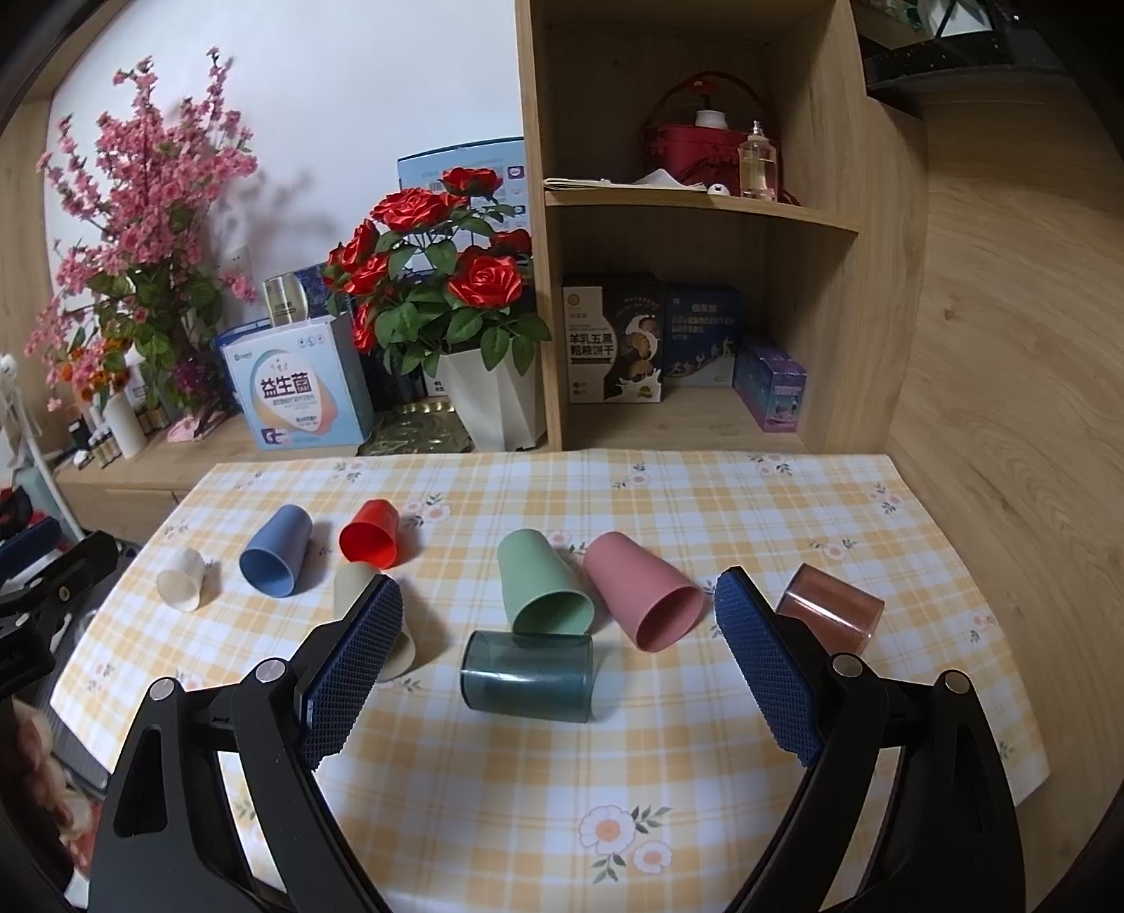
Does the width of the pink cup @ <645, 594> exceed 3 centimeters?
yes
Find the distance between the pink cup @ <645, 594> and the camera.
32.2 centimeters
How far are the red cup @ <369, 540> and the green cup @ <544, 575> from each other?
23.5 centimeters
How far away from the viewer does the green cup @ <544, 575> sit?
34.3 centimeters
